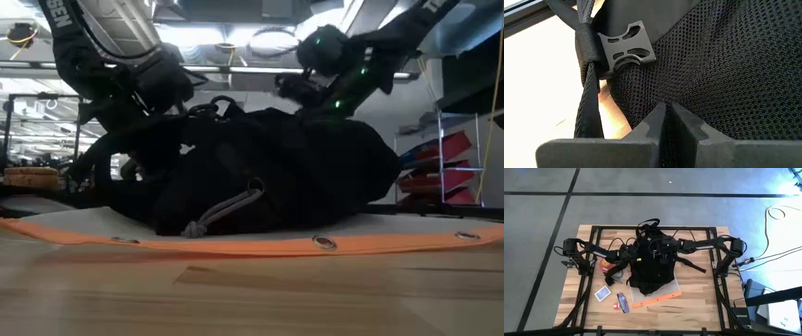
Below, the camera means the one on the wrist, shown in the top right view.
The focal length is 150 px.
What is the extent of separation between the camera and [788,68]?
96 mm

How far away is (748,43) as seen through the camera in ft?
0.340

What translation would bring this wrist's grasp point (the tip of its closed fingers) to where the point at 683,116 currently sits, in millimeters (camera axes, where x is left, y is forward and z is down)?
(-6, -26, -2)

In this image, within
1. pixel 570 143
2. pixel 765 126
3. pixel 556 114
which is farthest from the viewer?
pixel 556 114

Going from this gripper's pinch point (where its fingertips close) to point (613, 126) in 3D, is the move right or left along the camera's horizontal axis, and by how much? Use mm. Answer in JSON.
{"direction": "left", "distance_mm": 43}

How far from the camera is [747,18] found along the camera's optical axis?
0.353ft

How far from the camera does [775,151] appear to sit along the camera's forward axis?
1.36 inches

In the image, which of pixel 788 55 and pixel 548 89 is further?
pixel 548 89

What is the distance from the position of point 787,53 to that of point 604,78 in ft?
0.407

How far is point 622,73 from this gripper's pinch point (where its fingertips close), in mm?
44

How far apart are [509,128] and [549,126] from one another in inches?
1.41

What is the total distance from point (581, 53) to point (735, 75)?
0.338 ft

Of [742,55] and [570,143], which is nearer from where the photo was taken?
[570,143]

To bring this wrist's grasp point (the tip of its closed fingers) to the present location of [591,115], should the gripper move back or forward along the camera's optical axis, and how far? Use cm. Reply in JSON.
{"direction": "back", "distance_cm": 2.6}

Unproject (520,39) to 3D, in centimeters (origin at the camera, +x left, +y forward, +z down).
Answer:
(16.5, 18.4, -5.7)

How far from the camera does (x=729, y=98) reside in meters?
0.102

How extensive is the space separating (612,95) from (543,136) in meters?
0.075

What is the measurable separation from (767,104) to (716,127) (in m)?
0.036

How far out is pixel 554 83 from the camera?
153mm

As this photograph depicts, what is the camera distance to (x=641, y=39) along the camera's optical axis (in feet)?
0.370

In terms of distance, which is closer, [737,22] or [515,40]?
[737,22]

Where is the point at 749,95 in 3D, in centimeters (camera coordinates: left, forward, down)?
(-6.3, 9.9, 0.7)

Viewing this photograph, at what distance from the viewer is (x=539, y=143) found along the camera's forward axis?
4.97 inches

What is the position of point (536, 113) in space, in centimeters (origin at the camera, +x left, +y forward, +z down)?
(11.0, 13.9, 2.6)

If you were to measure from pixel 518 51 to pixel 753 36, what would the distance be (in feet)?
0.784

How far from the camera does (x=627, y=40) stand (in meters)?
0.111

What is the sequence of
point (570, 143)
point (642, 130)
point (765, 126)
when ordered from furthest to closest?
1. point (765, 126)
2. point (642, 130)
3. point (570, 143)
